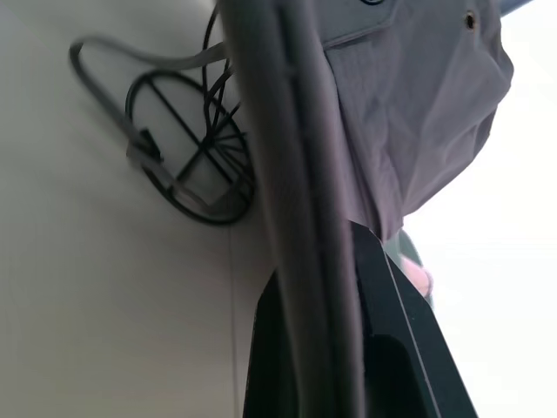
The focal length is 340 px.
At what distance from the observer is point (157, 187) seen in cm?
23.9

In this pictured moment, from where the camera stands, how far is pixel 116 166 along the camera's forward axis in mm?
215

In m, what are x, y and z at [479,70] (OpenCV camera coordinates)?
(0.094, -0.063, 0.155)

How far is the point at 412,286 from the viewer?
7.1cm

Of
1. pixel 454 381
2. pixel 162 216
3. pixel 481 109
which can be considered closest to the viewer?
pixel 454 381

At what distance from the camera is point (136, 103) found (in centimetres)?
25.2

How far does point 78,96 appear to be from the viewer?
0.208 meters

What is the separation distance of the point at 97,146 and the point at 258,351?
0.621 ft

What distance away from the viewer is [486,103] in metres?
0.163

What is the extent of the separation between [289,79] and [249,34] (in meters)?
0.011

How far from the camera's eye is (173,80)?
30.7cm

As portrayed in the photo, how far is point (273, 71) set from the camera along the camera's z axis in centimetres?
6.7

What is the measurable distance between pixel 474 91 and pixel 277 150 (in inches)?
5.37

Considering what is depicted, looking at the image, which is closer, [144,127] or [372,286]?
[372,286]

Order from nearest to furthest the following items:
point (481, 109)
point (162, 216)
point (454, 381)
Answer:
point (454, 381) → point (481, 109) → point (162, 216)

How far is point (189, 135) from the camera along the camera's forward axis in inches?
11.58

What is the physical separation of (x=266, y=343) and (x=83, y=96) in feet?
0.687

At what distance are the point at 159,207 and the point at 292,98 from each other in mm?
186

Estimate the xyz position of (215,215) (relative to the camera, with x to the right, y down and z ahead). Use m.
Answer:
(-0.047, 0.006, 0.278)

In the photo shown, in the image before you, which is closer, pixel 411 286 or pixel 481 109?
pixel 411 286

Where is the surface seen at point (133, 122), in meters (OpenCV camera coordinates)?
(-0.099, -0.061, 0.240)

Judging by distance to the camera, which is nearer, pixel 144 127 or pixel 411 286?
pixel 411 286
